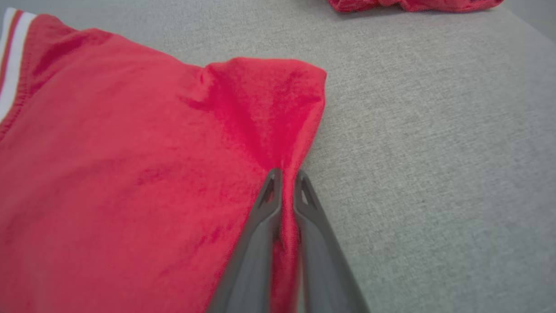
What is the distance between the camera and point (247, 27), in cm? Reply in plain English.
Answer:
The distance between the lens and point (247, 27) is 17.3 cm.
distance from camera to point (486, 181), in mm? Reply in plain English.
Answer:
The z-distance from the camera to point (486, 181) is 97 mm.
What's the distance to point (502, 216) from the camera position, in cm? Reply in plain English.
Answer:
Looking through the camera, point (502, 216) is about 9.0 cm away.
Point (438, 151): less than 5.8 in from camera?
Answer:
yep
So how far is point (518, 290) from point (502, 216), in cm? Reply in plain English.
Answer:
The Euclidean distance from point (518, 290) to point (502, 216) measures 2.8 cm.
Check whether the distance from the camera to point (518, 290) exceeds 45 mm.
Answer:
yep
